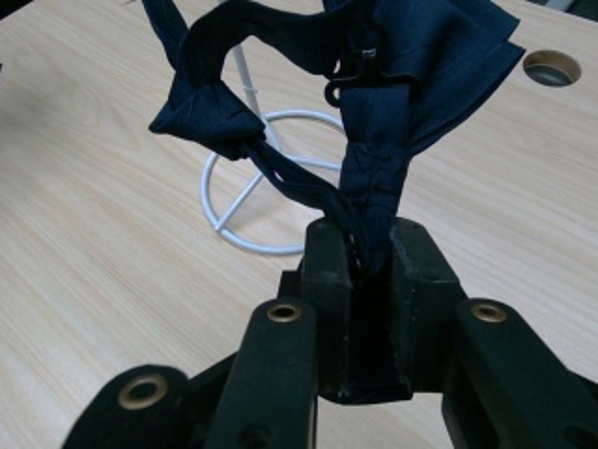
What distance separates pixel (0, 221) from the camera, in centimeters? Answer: Approximately 34.3 centimeters.
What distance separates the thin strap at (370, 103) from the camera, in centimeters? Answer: Approximately 8.5 centimeters.
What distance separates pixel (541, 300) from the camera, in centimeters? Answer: Approximately 25.1 centimeters.
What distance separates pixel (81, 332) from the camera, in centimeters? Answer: Approximately 28.4 centimeters.
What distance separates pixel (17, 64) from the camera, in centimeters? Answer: Approximately 45.1 centimeters.
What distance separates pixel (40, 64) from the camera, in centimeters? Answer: Approximately 44.7 centimeters.
